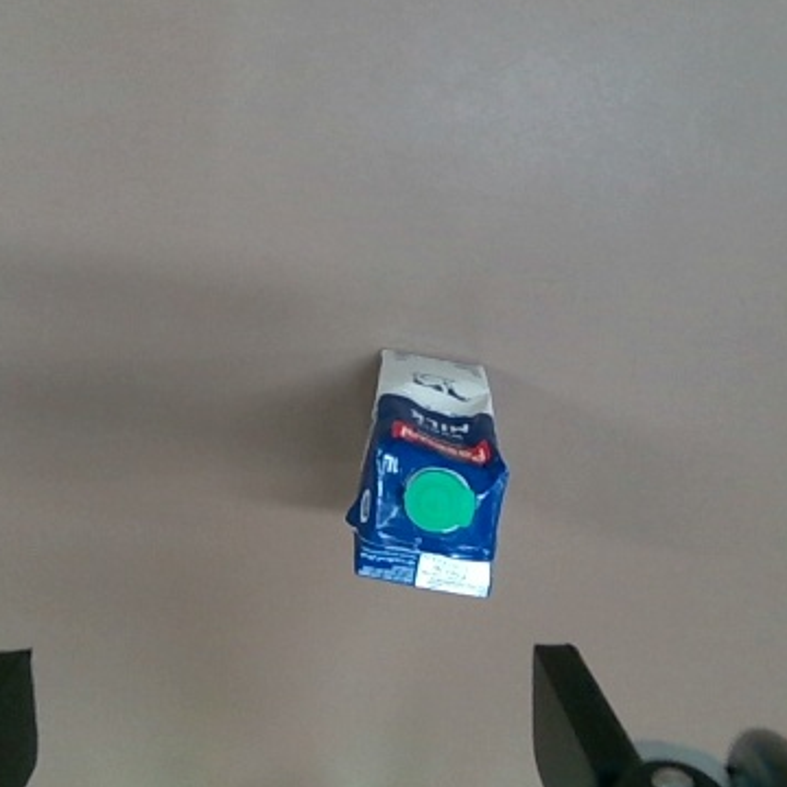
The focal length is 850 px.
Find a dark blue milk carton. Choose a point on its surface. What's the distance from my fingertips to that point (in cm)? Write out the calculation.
Where the fingertips would meet: pixel (284, 661), depth ≈ 16.4 cm
Dark blue milk carton: pixel (425, 514), depth ≈ 42.9 cm
Forward = object depth - fingertip depth = 42.9 - 16.4 = 26.5 cm
Right of the fingertips ≈ 5.4 cm
Down from the fingertips ≈ 2.2 cm
Straight-line distance = √(forward² + right² + down²) = √(26.5² + 5.4² + 2.2²) = 27.1 cm
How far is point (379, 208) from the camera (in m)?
0.599
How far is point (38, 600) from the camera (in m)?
0.678
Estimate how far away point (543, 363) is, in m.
0.617
